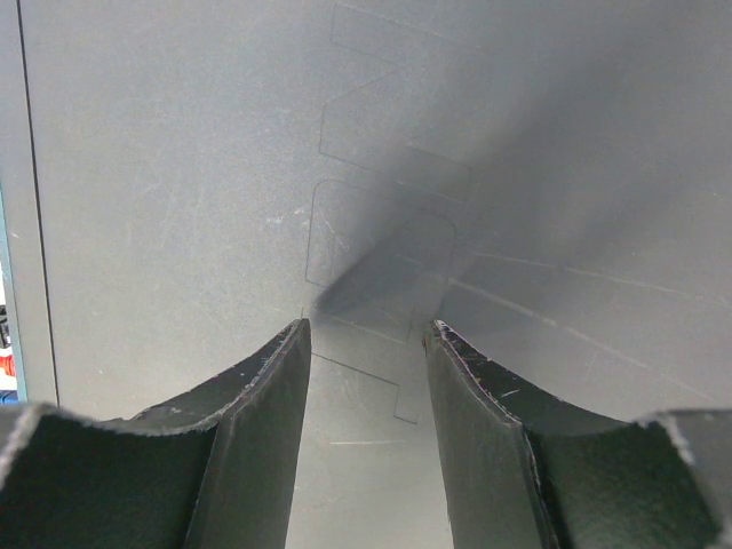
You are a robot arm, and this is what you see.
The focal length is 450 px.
Of the surface at [470, 113] and the surface at [10, 388], the camera is closer to the surface at [470, 113].
Of the surface at [336, 426] and the surface at [566, 112], the camera is closer to the surface at [566, 112].
Of the surface at [254, 504] and the surface at [418, 41], the camera is closer to the surface at [254, 504].
From the surface at [470, 113] to the surface at [132, 17] it is 11.0 centimeters.
